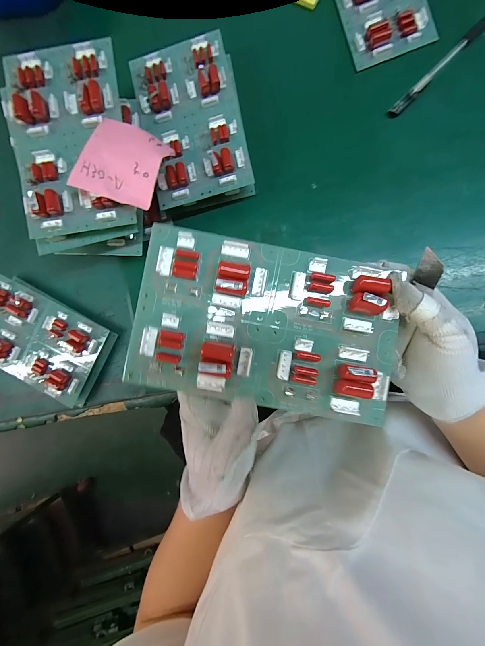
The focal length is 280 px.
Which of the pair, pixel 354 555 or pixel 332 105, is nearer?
pixel 354 555

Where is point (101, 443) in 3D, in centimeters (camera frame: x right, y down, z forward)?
(-61.0, 52.1, 120.0)

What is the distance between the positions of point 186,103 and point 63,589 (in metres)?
1.394

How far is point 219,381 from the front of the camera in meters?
0.200

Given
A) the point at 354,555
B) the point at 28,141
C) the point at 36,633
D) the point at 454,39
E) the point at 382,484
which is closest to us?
the point at 354,555

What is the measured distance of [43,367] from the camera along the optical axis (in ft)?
1.225

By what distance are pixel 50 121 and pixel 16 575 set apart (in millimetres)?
1279

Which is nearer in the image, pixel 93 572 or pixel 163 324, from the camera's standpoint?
pixel 163 324

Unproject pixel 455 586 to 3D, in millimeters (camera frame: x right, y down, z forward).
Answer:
(107, 132, 139)

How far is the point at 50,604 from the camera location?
0.886 meters

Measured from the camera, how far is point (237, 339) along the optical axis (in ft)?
0.667

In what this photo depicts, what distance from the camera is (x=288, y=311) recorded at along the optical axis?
0.204 metres

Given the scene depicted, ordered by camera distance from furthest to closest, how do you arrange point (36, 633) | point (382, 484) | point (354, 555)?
point (36, 633) > point (382, 484) > point (354, 555)

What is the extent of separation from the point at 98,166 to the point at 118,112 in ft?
0.240

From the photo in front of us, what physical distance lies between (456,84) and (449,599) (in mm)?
485

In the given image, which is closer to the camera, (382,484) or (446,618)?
(446,618)

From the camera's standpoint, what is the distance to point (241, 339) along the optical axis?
0.204 metres

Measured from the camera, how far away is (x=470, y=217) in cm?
33.2

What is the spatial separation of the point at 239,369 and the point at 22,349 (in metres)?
0.358

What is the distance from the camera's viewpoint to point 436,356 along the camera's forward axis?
0.653ft

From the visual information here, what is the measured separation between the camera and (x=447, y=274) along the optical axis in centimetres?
33.0

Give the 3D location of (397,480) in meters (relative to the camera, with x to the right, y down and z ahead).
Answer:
(0.105, 0.107, 0.188)

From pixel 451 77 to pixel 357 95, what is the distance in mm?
104
